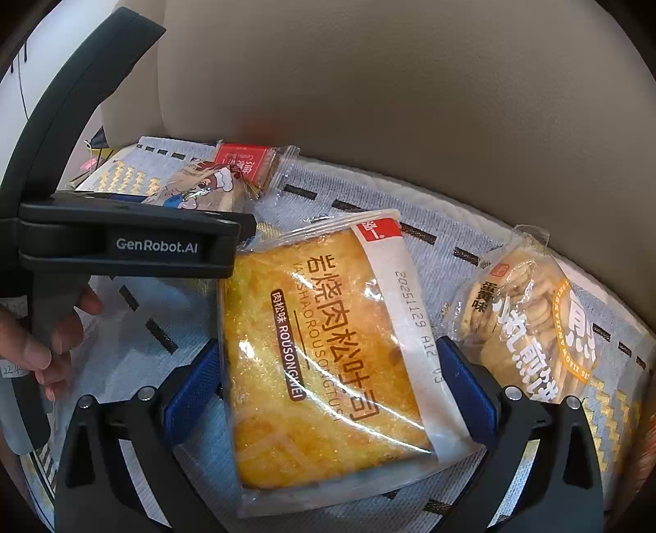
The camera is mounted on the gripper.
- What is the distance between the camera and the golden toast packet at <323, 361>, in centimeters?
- 10 cm
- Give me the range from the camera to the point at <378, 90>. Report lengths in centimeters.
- 12 cm
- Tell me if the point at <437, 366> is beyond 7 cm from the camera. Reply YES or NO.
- YES
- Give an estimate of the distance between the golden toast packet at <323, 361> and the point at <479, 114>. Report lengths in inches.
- 6 in
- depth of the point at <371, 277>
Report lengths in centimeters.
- 11 cm
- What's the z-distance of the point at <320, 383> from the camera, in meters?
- 0.09 m
